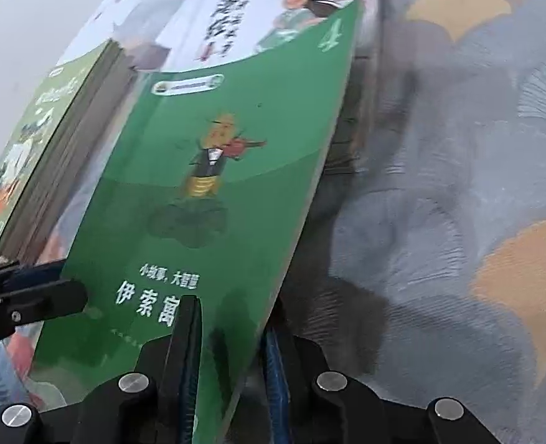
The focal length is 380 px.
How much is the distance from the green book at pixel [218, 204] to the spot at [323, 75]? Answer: Measured in 3D, the distance from the green book at pixel [218, 204] to the spot at [323, 75] is 7.1 centimetres.
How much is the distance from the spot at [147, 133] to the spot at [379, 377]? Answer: Measured in 3D, the distance from the spot at [147, 133] to the spot at [379, 377] is 18.8 centimetres.
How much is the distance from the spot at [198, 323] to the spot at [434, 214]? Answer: Measured in 3D, the distance from the spot at [198, 323] to the spot at [434, 214] is 8.6 centimetres.
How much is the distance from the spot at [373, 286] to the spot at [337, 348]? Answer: Measured in 3D, the distance from the spot at [373, 286] to the spot at [337, 348] is 2.4 centimetres.
